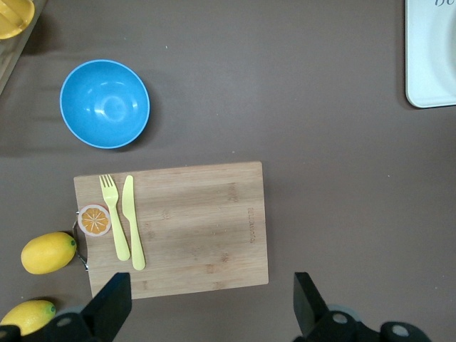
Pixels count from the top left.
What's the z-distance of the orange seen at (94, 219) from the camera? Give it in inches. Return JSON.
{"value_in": 18.9}
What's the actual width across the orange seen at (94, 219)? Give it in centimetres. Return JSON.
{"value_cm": 5.5}
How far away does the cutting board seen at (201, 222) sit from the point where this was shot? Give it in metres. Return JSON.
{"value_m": 0.502}
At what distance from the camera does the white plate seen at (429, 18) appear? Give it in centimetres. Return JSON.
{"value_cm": 49.8}
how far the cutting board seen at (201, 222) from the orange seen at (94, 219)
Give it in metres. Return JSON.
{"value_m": 0.187}
